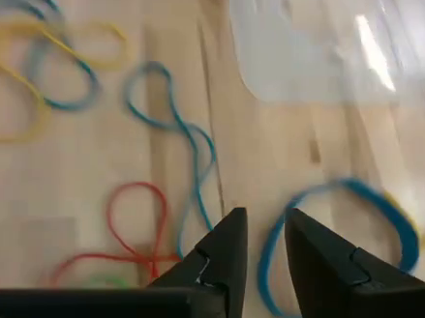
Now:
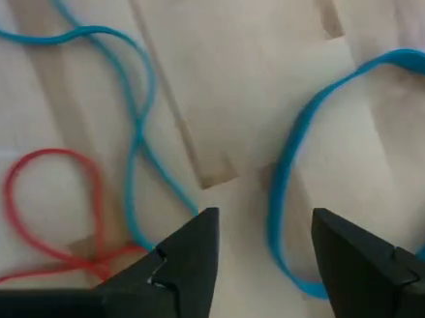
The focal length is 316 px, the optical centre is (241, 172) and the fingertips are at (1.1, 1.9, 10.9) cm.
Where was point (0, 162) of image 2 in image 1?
[112, 183]
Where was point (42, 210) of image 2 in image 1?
[127, 217]
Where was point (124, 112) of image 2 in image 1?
[191, 174]
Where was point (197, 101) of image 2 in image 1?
[233, 179]
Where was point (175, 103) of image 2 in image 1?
[220, 177]
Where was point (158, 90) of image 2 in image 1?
[213, 167]
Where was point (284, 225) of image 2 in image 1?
[270, 270]
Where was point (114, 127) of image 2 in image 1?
[183, 181]
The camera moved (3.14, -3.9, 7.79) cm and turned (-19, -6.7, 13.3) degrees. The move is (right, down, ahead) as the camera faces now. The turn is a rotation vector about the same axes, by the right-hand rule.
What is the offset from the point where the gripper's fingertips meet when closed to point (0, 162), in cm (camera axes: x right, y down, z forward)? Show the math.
In image 1: (112, 183)
Lens distortion: small
Corrected for the turn = (112, 183) rotated by (19, 6.7, -13.3) degrees = (144, 104)
Disparity in x = 144 − 0 = 144 px
Pixels from centre = 144 − 241 = -97 px
Depth = (focal length × move right − pixels from centre × move ahead) ÷ disparity = (316 × 3.14 − (-97) × 7.79) ÷ 144 = (992.24 − (-755.63)) ÷ 144 = 1747.87 ÷ 144 = 12.1 cm
Right of the camera = (x − centre x) × depth ÷ focal length = (0 − 241) × 12.1 ÷ 316 = -9.2 cm
Down from the camera = (y − centre y) × depth ÷ focal length = (162 − 172) × 12.1 ÷ 316 = -0.4 cm
From the fingertips = (right, down, depth) − fingertips = (-9.2, -0.4, 12.1) − (1.1, 1.9, 10.9) = (-10.3, -2.3, 1.2) cm
Between the fingers? no
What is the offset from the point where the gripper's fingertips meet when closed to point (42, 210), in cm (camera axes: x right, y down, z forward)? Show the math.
In image 1: (127, 217)
Lens distortion: small
Corrected for the turn = (127, 217) rotated by (19, 6.7, -13.3) degrees = (168, 132)
Disparity in x = 168 − 42 = 126 px
Pixels from centre = 168 − 241 = -73 px
Depth = (focal length × move right − pixels from centre × move ahead) ÷ disparity = (316 × 3.14 − (-73) × 7.79) ÷ 126 = (992.24 − (-568.67)) ÷ 126 = 1560.91 ÷ 126 = 12.4 cm
Right of the camera = (x − centre x) × depth ÷ focal length = (42 − 241) × 12.4 ÷ 316 = -7.8 cm
Down from the camera = (y − centre y) × depth ÷ focal length = (210 − 172) × 12.4 ÷ 316 = 1.5 cm
From the fingertips = (right, down, depth) − fingertips = (-7.8, 1.5, 12.4) − (1.1, 1.9, 10.9) = (-8.9, -0.4, 1.5) cm
Between the fingers? no
